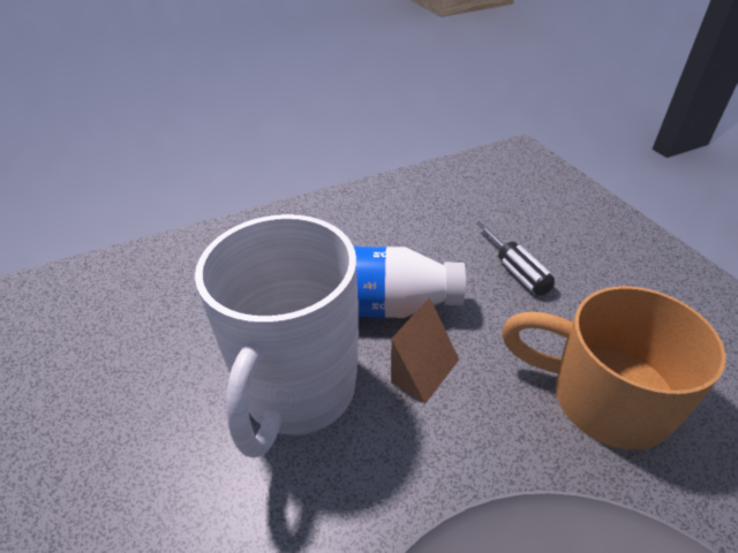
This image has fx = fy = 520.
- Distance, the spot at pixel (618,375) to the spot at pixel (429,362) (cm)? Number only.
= 10.9
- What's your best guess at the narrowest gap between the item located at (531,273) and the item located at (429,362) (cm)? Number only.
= 8.2
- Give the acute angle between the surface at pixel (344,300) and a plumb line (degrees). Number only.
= 0
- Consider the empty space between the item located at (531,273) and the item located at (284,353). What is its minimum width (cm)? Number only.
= 14.3
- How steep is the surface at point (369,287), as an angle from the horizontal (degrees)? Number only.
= 55
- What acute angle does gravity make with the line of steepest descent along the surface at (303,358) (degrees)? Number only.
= 1
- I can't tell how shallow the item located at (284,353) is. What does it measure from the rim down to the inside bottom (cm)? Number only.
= 10.2
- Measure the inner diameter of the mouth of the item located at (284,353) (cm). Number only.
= 7.4
